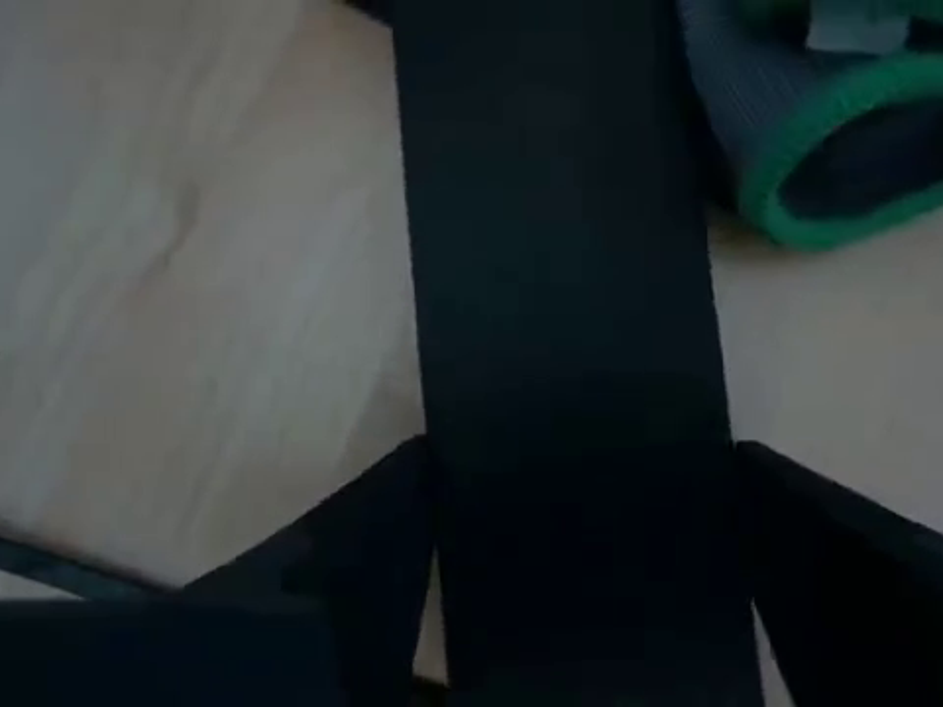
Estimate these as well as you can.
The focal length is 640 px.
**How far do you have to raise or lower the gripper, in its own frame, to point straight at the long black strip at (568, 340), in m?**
0.020 up

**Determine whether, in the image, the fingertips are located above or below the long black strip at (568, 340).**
Below.

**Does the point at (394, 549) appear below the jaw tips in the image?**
Yes.

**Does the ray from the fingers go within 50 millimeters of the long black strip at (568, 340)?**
Yes.

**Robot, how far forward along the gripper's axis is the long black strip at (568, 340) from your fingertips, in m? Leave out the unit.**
0.006

